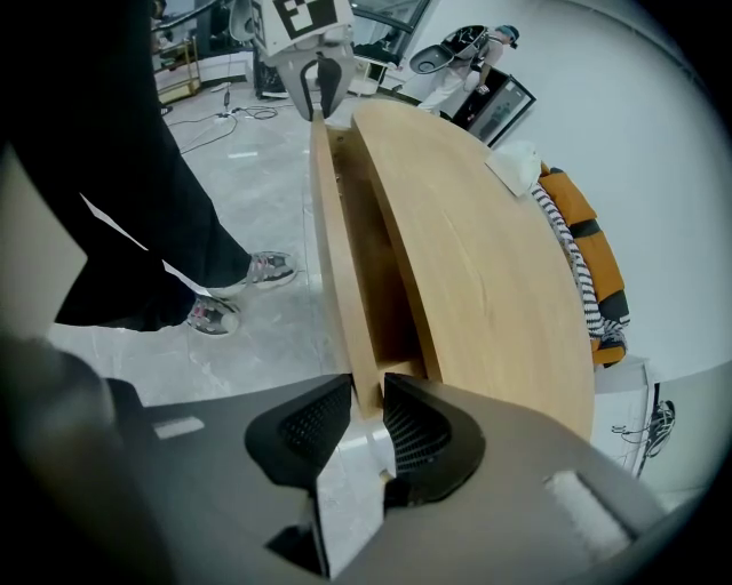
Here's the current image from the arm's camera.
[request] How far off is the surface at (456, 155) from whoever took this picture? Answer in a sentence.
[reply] From where the picture was taken, the surface at (456, 155) is about 21.2 cm away.
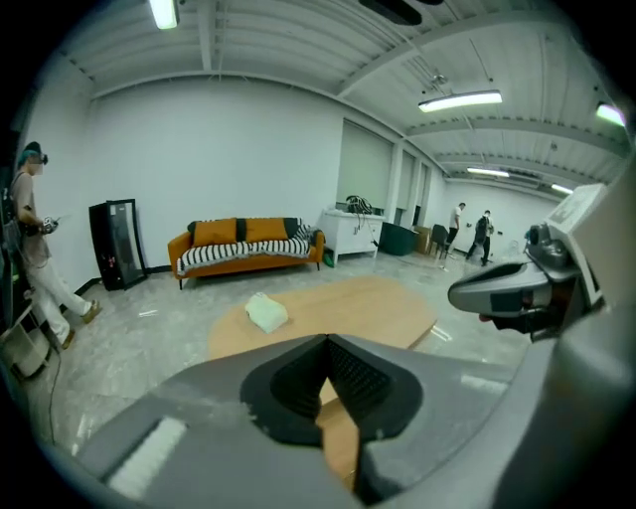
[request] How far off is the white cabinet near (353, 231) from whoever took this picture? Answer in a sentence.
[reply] From where the picture was taken, the white cabinet near (353, 231) is about 223.6 cm away.
